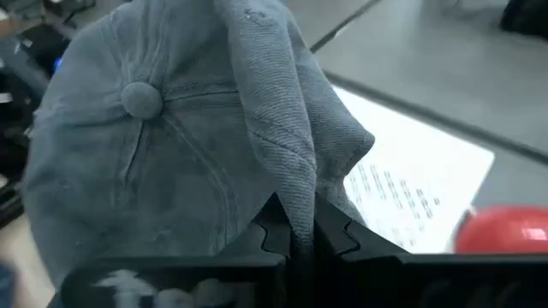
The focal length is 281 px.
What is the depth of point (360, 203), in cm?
26.0
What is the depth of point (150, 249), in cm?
14.1
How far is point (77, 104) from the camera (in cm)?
14.6
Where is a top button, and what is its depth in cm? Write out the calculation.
Location: (140, 97)
Edge pixels: (137, 117), (146, 83)
Apparent size = √((146 - 137)² + (117 - 83)²) = 35 px
Real size ≈ 1.7 cm
Distance = focal length × real size / apparent size = 281 × 1.7 / 35 = 13.6 cm
